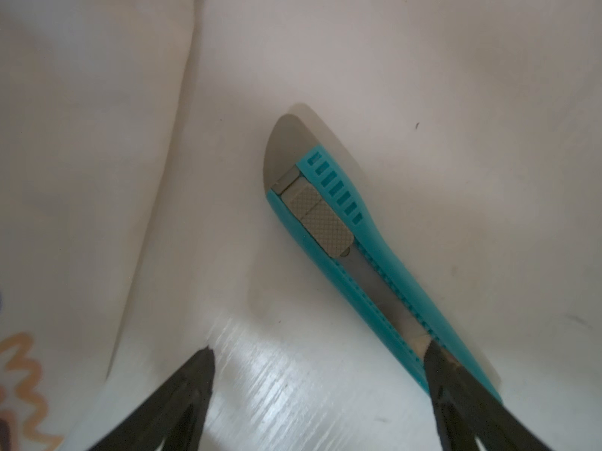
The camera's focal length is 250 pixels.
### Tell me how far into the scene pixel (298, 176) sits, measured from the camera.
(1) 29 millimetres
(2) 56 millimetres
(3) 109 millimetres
(3)

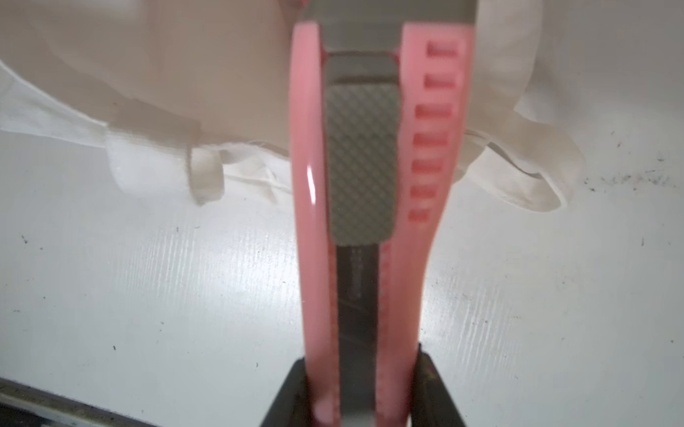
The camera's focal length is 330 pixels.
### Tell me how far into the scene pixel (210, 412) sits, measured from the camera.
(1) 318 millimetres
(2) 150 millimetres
(1)

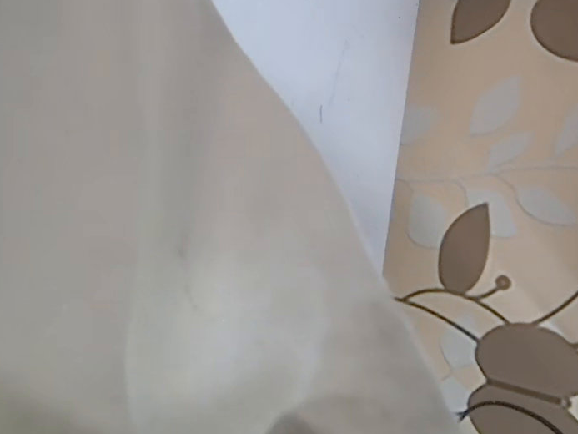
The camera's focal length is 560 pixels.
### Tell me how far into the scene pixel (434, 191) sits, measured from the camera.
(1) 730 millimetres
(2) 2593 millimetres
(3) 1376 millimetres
(1)

